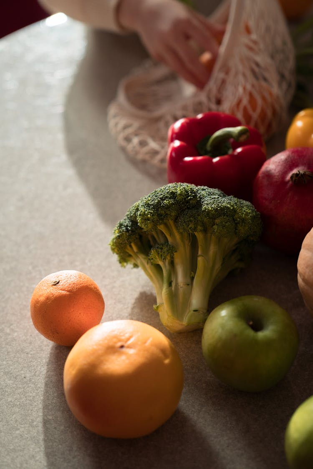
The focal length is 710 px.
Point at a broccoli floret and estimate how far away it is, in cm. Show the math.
Location: (185, 246)
Opposite edges: (155, 307), (222, 192)
Apparent size = √((222 - 155)² + (307 - 192)²) = 133 px
Physical size ≈ 12.1 cm
Depth = focal length · physical size / apparent size = 710 · 12.1 / 133 = 64.6 cm
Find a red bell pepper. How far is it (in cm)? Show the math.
Location: (215, 153)
Opposite edges: (168, 141), (261, 164)
Apparent size = √((261 - 168)² + (164 - 141)²) = 96 px
Physical size ≈ 9.9 cm
Depth = focal length · physical size / apparent size = 710 · 9.9 / 96 = 73.2 cm
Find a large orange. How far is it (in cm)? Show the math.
Location: (123, 379)
Opposite edges: (71, 410), (174, 347)
Apparent size = √((174 - 71)² + (410 - 347)²) = 121 px
Physical size ≈ 9.2 cm
Depth = focal length · physical size / apparent size = 710 · 9.2 / 121 = 54.0 cm
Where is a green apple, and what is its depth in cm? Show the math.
Location: (249, 342)
Opposite edges: (203, 327), (294, 357)
Apparent size = √((294 - 203)² + (357 - 327)²) = 96 px
Physical size ≈ 7.7 cm
Depth = focal length · physical size / apparent size = 710 · 7.7 / 96 = 56.9 cm
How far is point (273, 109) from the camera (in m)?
0.838
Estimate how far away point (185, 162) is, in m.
0.717
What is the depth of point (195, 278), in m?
0.639
